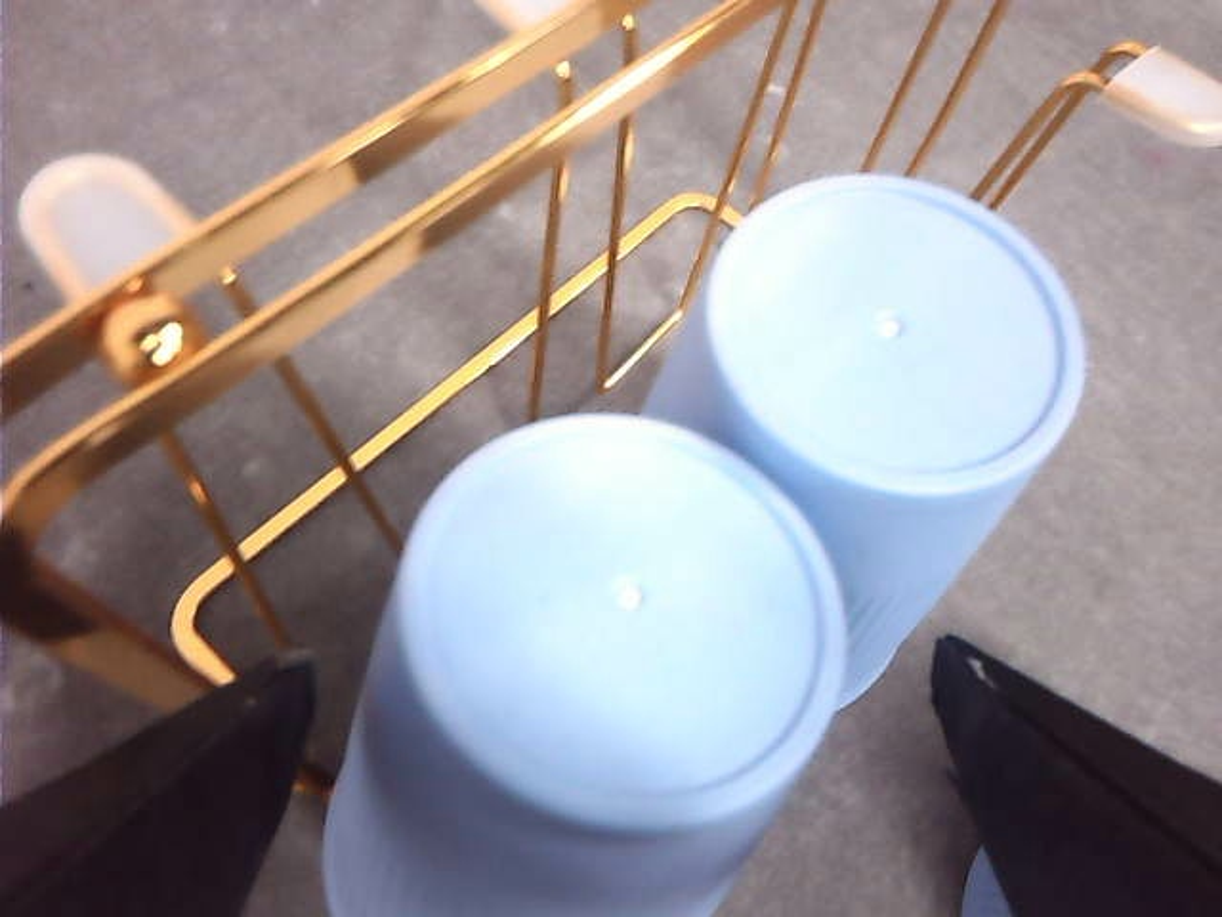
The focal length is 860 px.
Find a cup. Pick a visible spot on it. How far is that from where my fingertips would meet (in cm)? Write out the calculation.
Where the fingertips would meet: pixel (632, 667), depth ~ 12.3 cm
Cup: pixel (881, 342), depth ~ 12.5 cm
Ahead = object depth - fingertip depth = 12.5 - 12.3 = 0.2 cm
Right of the fingertips ~ 3.6 cm
Down from the fingertips ~ -4.6 cm
Straight-line distance = sqrt(ahead**2 + right**2 + down**2) = sqrt(0.2**2 + 3.6**2 + (-4.6)**2) = 5.8 cm
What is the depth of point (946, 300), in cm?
12.9
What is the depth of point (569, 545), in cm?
10.7
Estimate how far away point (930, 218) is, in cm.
13.6
